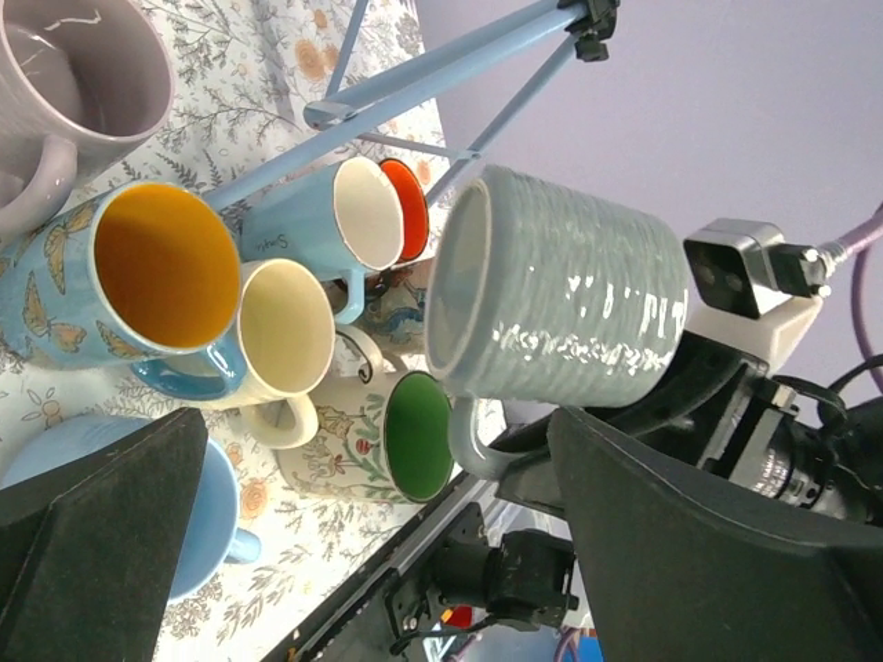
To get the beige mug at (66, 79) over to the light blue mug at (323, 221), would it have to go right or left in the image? right
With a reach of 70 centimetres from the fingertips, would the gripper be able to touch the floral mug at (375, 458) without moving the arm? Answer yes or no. yes
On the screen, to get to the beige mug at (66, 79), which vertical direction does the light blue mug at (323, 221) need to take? up
